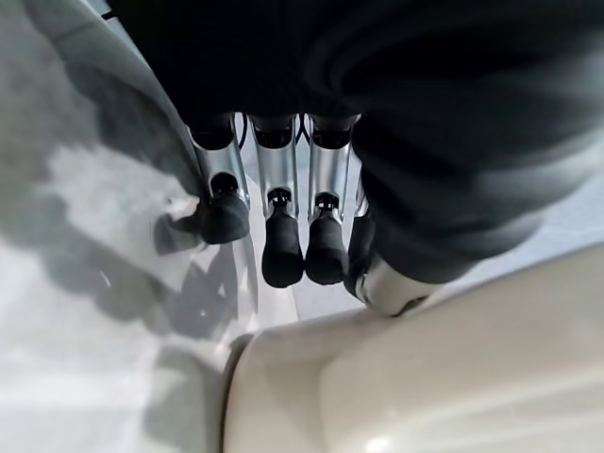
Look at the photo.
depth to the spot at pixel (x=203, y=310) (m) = 0.121
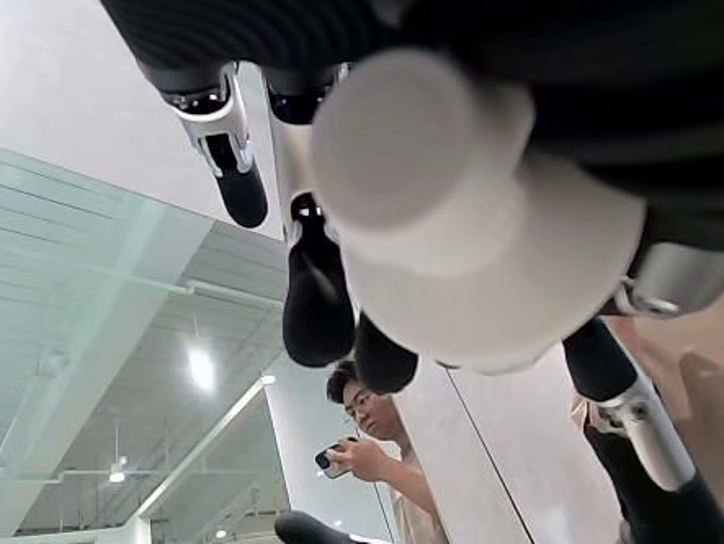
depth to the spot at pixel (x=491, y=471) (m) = 0.920
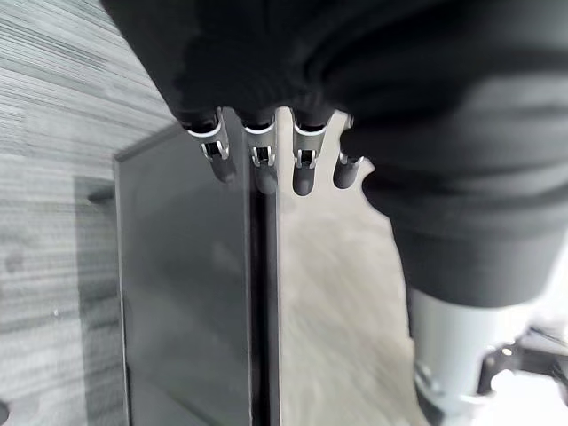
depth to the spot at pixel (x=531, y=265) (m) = 0.067
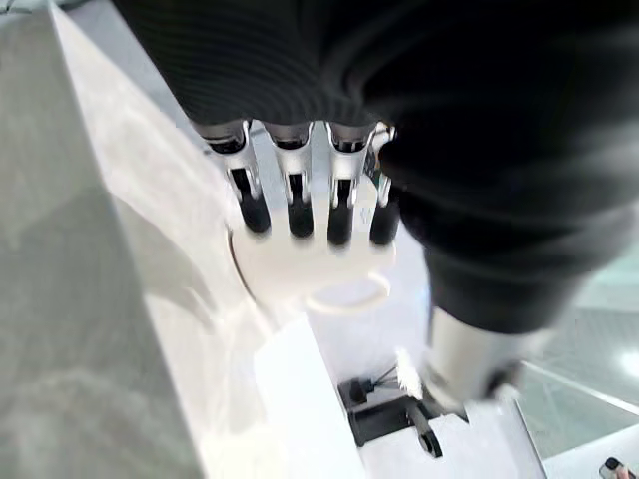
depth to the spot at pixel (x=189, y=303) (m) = 0.169
